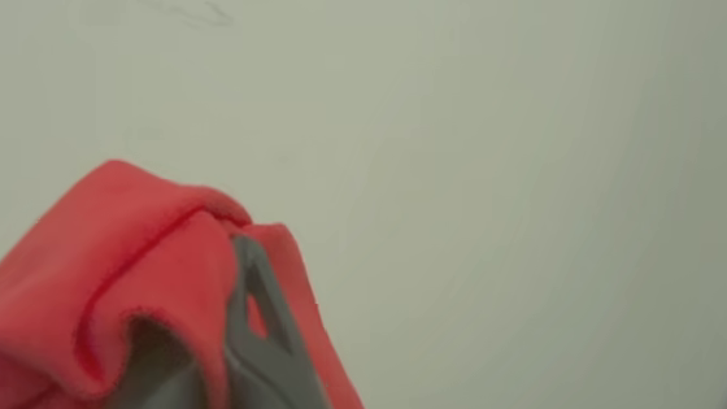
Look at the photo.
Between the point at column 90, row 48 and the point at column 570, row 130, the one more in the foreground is the point at column 90, row 48.
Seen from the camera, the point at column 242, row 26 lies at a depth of 48.7 cm.
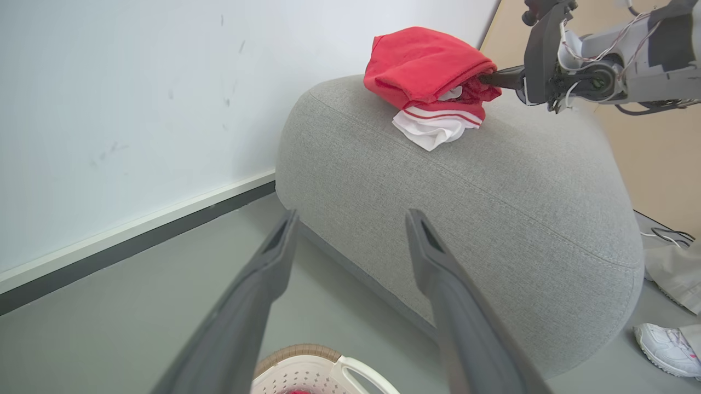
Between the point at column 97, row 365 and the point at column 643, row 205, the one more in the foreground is the point at column 97, row 365.
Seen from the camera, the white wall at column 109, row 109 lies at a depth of 33.2 cm.
